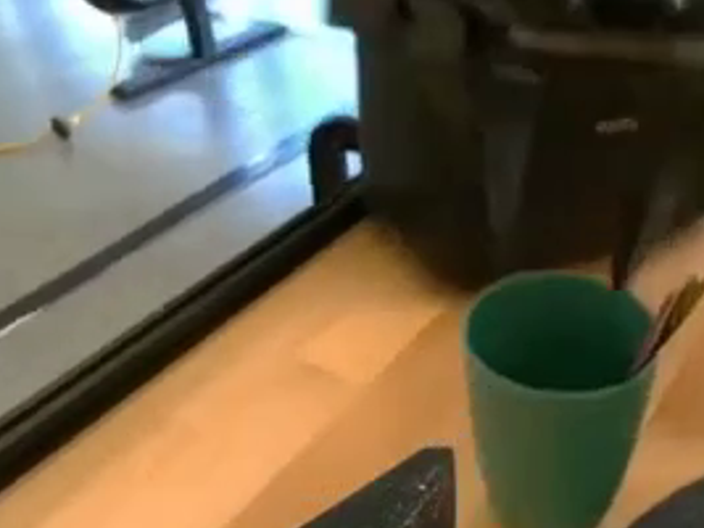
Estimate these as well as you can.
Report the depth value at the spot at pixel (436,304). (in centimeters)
roughly 51.3 cm
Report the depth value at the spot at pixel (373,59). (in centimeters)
roughly 49.9 cm
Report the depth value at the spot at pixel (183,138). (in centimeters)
roughly 272.9 cm
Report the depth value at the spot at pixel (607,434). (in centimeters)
roughly 31.2 cm
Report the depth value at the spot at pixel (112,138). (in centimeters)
roughly 274.6 cm
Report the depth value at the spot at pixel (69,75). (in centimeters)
roughly 314.4 cm
